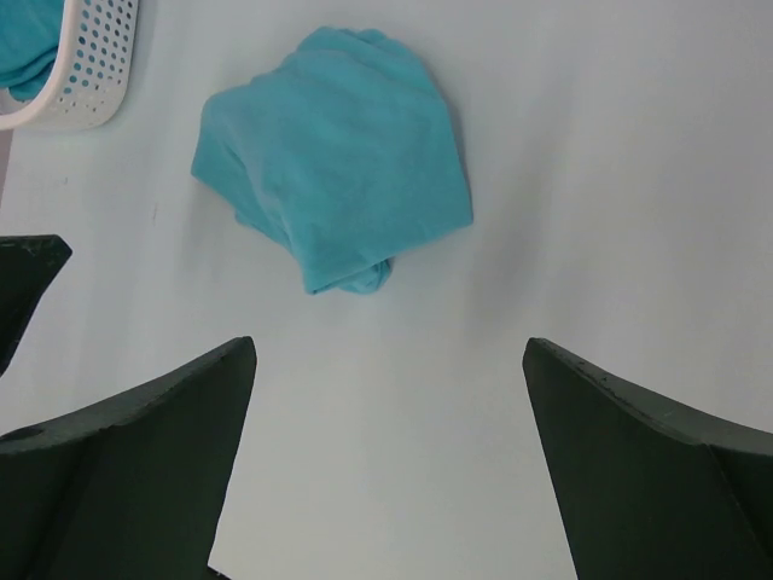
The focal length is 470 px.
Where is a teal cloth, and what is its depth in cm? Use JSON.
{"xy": [331, 154], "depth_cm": 32.9}
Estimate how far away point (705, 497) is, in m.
0.064
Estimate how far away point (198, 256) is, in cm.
45.5
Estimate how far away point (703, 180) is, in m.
0.305
